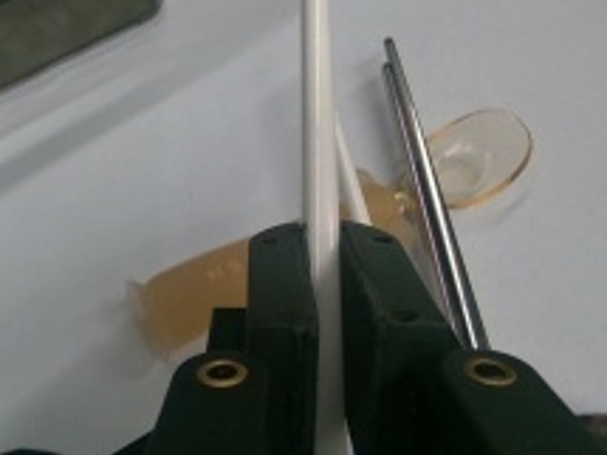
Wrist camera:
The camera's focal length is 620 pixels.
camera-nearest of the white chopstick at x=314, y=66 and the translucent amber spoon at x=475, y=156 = white chopstick
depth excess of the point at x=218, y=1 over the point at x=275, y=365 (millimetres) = 150
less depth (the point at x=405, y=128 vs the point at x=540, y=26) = point at x=405, y=128
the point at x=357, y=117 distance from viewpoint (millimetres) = 210
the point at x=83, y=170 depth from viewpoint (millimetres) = 176
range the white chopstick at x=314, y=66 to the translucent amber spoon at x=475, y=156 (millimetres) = 94
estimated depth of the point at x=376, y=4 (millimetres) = 245
